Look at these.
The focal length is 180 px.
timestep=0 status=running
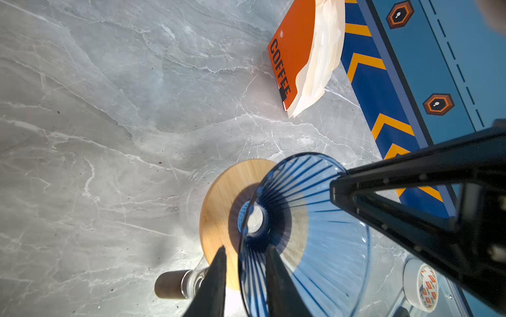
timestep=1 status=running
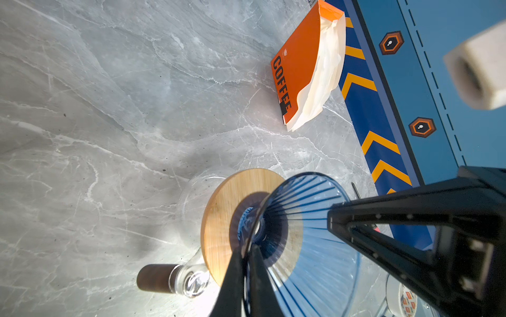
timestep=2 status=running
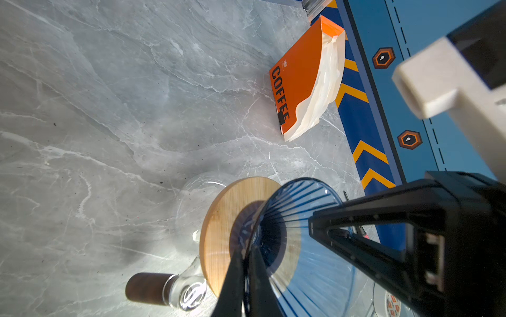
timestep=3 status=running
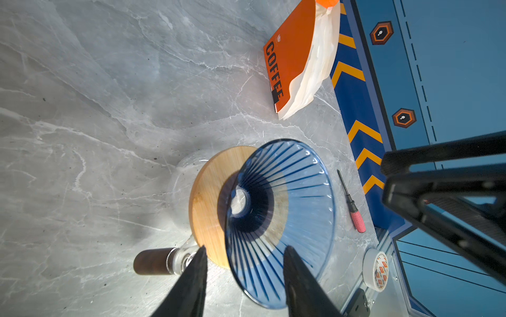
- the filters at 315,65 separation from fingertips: 0.272 m
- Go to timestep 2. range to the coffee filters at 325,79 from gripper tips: 0.266 m
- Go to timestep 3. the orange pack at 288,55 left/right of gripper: Right
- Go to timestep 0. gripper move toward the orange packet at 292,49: 0.077 m right, then 0.101 m up, then 0.260 m forward
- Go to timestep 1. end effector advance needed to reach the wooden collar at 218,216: 0.041 m
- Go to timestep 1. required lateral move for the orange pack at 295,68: Right
